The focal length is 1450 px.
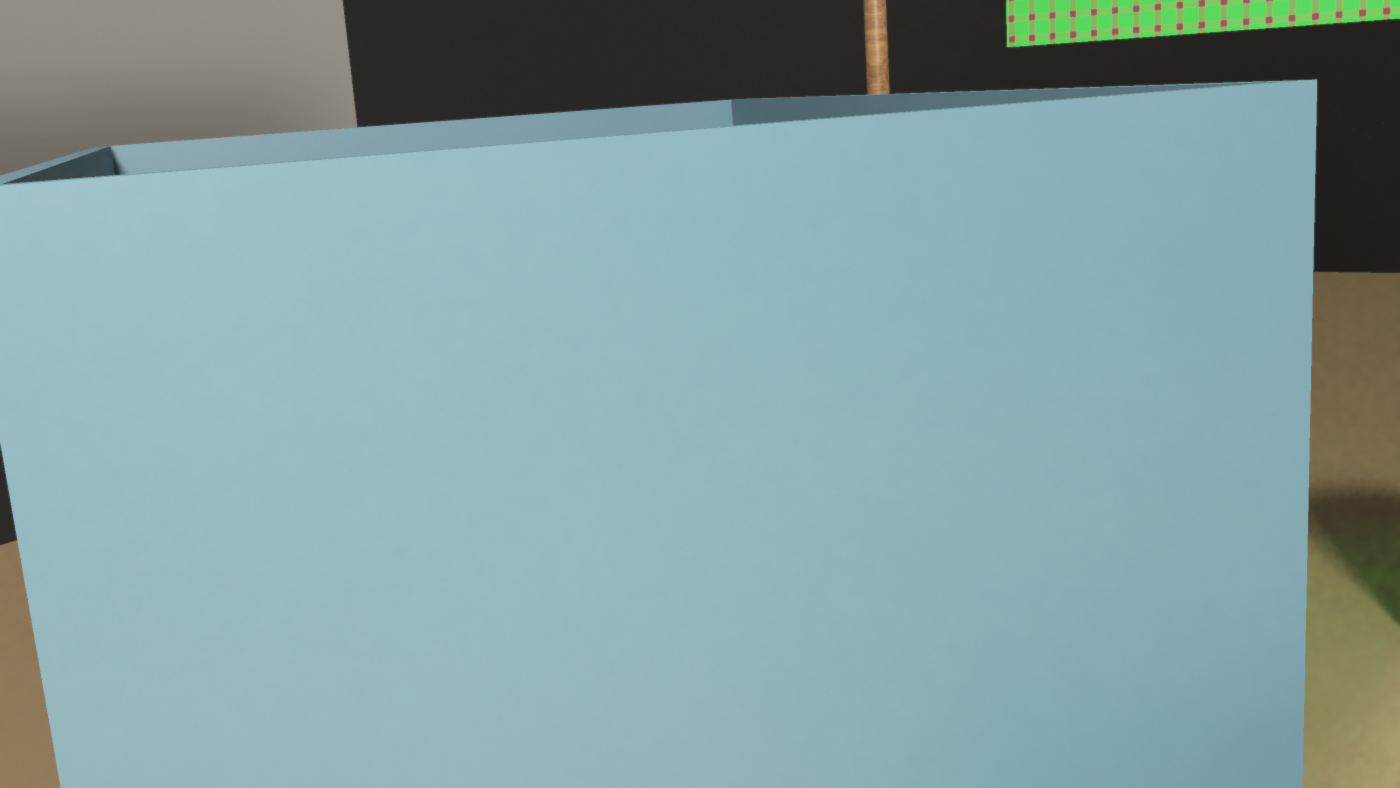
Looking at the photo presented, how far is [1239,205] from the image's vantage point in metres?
0.35

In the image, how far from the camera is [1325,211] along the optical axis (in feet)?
9.95

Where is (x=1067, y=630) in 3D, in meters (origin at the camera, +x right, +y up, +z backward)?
(0.090, -0.058, -0.356)

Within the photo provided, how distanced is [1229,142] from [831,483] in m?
0.13

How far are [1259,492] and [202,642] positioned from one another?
0.26 m

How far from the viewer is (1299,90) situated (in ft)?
1.15

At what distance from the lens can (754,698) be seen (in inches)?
13.04

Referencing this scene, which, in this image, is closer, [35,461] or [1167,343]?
[35,461]

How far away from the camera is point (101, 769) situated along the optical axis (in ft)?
0.94

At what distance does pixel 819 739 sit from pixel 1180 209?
152 mm

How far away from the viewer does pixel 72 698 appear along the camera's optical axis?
282mm

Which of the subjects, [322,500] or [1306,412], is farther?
[1306,412]

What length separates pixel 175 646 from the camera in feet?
0.94

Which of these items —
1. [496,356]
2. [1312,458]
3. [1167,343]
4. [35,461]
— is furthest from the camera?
[1312,458]

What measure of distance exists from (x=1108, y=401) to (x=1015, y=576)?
1.87 inches

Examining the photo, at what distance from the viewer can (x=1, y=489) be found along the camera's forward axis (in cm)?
417.0

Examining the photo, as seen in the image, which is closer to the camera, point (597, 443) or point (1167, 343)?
point (597, 443)

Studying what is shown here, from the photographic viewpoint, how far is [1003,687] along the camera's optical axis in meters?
0.35

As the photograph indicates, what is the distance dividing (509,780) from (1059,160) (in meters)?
0.19

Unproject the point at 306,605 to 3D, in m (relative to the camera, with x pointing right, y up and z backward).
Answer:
(-0.080, -0.043, -0.294)

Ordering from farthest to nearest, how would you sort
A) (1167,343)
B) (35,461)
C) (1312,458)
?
(1312,458) → (1167,343) → (35,461)

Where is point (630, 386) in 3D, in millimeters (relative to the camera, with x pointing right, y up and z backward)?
(-15, 2, -308)

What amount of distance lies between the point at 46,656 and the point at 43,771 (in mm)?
290
